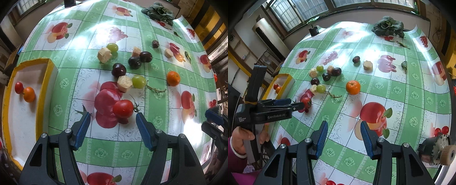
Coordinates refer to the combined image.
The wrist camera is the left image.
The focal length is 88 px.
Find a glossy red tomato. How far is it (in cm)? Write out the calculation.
Pixel: (123, 109)
Edge pixels: (112, 109), (133, 108)
Size in the image = sqrt((133 - 112)^2 + (109 - 108)^2) = 21 px
Real size: about 3.4 cm
Distance = focal length * real size / size in the image = 88 * 3.4 / 21 = 14.2 cm
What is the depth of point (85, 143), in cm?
13.6
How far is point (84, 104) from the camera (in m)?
0.157
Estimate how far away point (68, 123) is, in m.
0.144
